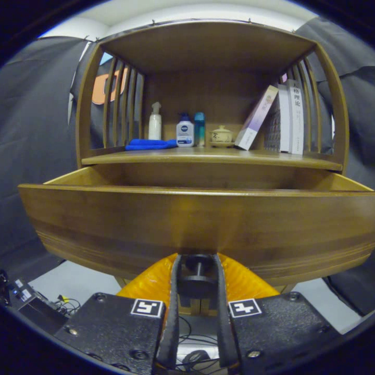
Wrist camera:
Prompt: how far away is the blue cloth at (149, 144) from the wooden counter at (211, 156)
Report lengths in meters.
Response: The straight-line distance between the wooden counter at (211, 156) and the blue cloth at (149, 144) is 0.286 meters.

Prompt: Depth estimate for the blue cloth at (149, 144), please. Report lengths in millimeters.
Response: The blue cloth at (149, 144) sits 484 millimeters from the camera.

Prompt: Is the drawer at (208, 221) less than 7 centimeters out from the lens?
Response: no

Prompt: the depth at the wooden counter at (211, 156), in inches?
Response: The camera sees the wooden counter at (211, 156) at a depth of 10.2 inches.

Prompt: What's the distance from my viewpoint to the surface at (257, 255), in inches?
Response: The distance between the lens and the surface at (257, 255) is 5.3 inches.

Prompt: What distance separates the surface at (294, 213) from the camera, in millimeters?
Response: From where the picture was taken, the surface at (294, 213) is about 118 millimeters away.

